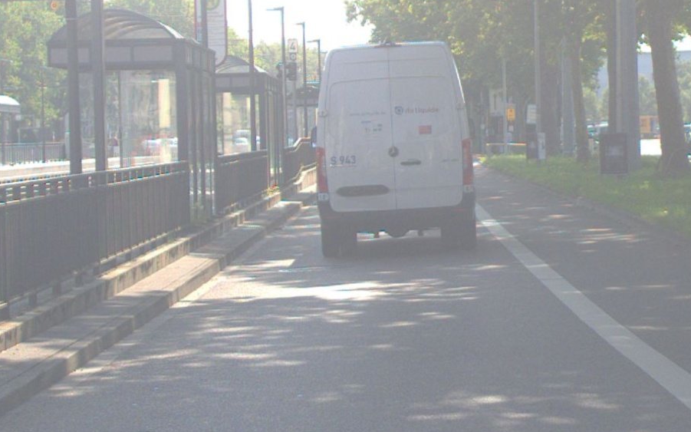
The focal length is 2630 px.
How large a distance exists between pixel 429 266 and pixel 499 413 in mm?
15433

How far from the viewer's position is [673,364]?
16.9m

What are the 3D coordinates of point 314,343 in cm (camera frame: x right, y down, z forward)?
(-24, 94, 1948)

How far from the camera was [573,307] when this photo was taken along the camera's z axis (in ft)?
73.9

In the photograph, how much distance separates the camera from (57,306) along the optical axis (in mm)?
20153

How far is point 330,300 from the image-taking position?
2487 centimetres

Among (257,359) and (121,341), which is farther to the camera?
(121,341)

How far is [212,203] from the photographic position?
35.3m

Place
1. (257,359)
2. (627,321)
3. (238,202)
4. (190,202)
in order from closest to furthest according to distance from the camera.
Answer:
(257,359)
(627,321)
(190,202)
(238,202)

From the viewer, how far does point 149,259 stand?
89.4 feet

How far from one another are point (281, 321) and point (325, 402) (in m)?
6.80

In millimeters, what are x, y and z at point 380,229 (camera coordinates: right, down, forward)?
(444, 171, 32931)

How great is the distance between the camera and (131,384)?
645 inches

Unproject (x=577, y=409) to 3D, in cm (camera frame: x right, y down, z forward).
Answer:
(127, 106, 1447)

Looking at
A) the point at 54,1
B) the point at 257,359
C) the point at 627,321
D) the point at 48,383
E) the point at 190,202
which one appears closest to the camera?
the point at 48,383

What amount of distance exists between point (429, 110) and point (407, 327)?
11.1 meters

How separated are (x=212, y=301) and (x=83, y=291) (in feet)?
12.4

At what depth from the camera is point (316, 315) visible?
2269cm

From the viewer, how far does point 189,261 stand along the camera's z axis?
30.2 m

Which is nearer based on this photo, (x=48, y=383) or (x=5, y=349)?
(x=48, y=383)

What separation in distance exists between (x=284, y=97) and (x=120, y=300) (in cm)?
3243

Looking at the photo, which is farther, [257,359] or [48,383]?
[257,359]

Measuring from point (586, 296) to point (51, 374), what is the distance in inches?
338
